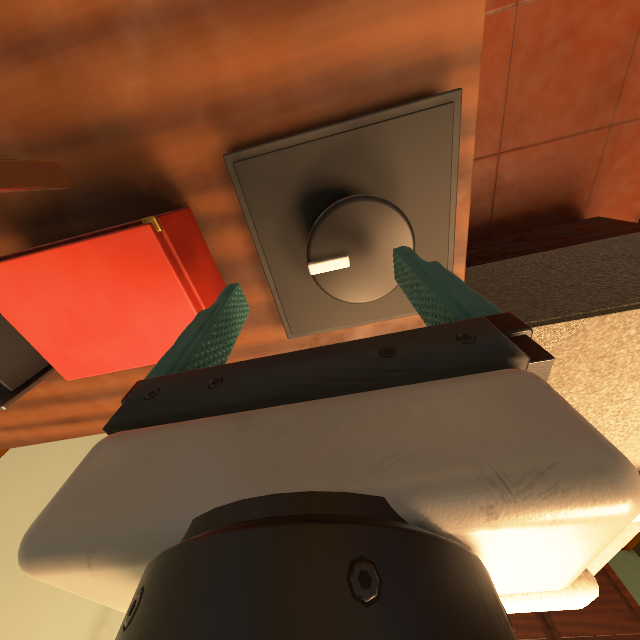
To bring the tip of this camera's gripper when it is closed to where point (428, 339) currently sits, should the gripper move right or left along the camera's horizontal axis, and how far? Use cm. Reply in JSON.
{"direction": "right", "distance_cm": 3.2}

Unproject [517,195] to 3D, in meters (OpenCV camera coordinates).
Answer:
(0.760, -0.479, 0.967)

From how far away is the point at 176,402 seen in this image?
0.071m

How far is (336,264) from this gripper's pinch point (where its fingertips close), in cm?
3.1

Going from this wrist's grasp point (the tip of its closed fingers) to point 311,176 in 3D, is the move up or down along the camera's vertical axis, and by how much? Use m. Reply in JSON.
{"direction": "up", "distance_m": 0.092}

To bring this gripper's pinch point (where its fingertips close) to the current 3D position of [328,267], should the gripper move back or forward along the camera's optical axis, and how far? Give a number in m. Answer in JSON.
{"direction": "forward", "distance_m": 0.022}

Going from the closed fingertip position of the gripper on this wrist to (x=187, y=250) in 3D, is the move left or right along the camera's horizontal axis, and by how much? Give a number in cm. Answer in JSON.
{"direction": "left", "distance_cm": 11.8}

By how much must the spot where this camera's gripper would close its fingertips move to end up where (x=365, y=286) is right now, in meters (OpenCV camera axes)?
(0.042, -0.001, 0.036)

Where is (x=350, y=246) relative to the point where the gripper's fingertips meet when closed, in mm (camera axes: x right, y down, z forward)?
(27, -31, 18)

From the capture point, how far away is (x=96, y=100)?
0.674ft

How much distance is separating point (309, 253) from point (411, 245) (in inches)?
3.24

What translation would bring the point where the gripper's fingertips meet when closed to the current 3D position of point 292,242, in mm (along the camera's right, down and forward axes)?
(-24, -45, 55)

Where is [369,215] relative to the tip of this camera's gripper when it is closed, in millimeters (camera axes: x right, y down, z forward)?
(40, -51, 6)

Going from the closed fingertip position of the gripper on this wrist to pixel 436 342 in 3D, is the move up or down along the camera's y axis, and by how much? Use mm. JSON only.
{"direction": "down", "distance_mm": 34}

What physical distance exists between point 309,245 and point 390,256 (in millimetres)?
67

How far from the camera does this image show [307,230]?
0.233 metres

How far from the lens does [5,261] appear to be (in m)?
0.204

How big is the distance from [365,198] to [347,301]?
85mm

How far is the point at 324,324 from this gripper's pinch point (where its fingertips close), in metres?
0.108

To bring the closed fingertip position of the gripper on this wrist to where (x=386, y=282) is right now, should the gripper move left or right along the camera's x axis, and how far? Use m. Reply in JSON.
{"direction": "right", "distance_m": 0.060}
